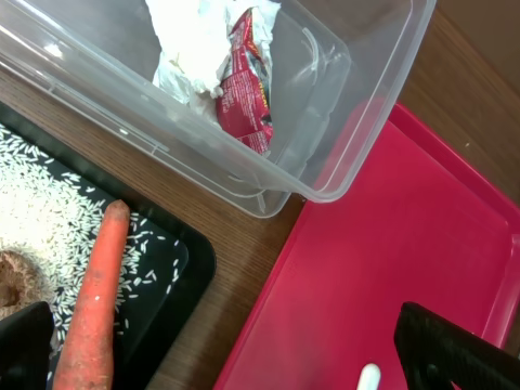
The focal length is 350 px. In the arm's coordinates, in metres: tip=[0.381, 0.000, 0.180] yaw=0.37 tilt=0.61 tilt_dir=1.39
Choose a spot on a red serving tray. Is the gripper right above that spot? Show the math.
Red serving tray: at (420, 239)
Where the gripper would land: (143, 252)
Offset right in the image ~ 0.286 m
Offset up in the image ~ 0.004 m
Image right, in the arm's axes = (cos(yaw), sin(yaw)) = (cos(0.37), sin(0.37)) = (0.932, 0.362)
Image up, in the arm's axes = (-sin(yaw), cos(yaw)) = (-0.362, 0.932)
Move = offset right * image right + offset up * image up = 0.286 * (0.932, 0.362) + 0.004 * (-0.362, 0.932) = (0.265, 0.107) m
Goal = tip + move = (0.381, 0.000) + (0.265, 0.107) = (0.646, 0.107) m
Distance to move = sqrt(0.265**2 + 0.107**2) = 0.286 m
Lined up (within 0.02 m)? 0.286 >= 0.02, so no
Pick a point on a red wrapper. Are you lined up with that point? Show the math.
Red wrapper: at (243, 107)
Where the gripper would land: (143, 252)
Offset right in the image ~ 0.060 m
Offset up in the image ~ 0.104 m
Image right, in the arm's axes = (cos(yaw), sin(yaw)) = (cos(0.37), sin(0.37)) = (0.932, 0.362)
Image up, in the arm's axes = (-sin(yaw), cos(yaw)) = (-0.362, 0.932)
Move = offset right * image right + offset up * image up = 0.060 * (0.932, 0.362) + 0.104 * (-0.362, 0.932) = (0.018, 0.119) m
Goal = tip + move = (0.381, 0.000) + (0.018, 0.119) = (0.399, 0.119) m
Distance to move = sqrt(0.018**2 + 0.119**2) = 0.120 m
Lined up (within 0.02 m)? 0.120 >= 0.02, so no
